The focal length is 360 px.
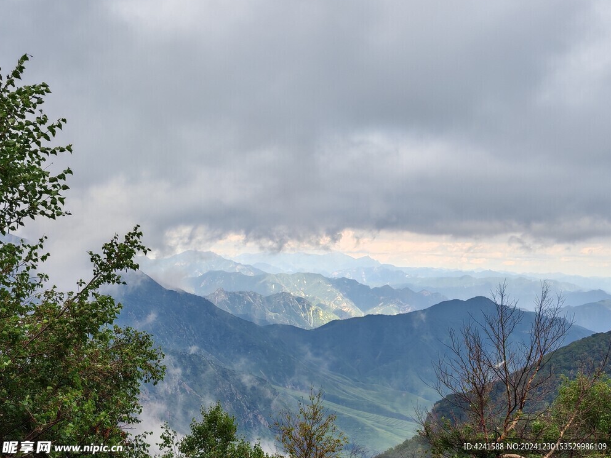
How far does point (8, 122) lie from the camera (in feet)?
46.1

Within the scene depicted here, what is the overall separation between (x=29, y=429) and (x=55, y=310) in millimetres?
4838

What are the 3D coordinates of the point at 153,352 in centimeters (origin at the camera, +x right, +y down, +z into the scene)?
(-1167, 951, 2748)

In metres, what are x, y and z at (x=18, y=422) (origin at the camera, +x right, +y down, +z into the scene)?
(-11.13, 7.50, 13.92)

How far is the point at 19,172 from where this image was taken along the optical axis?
44.2 ft

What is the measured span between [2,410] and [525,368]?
2246 cm

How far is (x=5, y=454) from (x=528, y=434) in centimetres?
2982

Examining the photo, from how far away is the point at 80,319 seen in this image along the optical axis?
13486 millimetres

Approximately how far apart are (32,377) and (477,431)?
86.1 feet

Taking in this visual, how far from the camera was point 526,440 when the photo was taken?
19.1m

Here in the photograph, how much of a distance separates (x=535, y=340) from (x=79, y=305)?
21072 millimetres

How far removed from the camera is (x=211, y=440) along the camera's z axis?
49.8 metres

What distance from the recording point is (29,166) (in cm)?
1369

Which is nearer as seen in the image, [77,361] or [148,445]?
[77,361]

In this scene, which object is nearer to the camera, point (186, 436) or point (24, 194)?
point (24, 194)

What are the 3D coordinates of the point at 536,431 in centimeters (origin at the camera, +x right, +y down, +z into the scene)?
(1328, 1164, 2035)

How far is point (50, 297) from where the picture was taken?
807 inches

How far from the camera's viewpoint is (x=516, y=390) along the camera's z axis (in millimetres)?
16795

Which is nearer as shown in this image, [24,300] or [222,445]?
[24,300]

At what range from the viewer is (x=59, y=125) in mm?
14478

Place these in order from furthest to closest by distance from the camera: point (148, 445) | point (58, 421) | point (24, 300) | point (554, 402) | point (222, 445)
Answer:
point (222, 445)
point (554, 402)
point (148, 445)
point (24, 300)
point (58, 421)

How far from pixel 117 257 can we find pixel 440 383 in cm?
1969

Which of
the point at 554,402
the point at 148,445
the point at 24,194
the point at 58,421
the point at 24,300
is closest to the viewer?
the point at 58,421
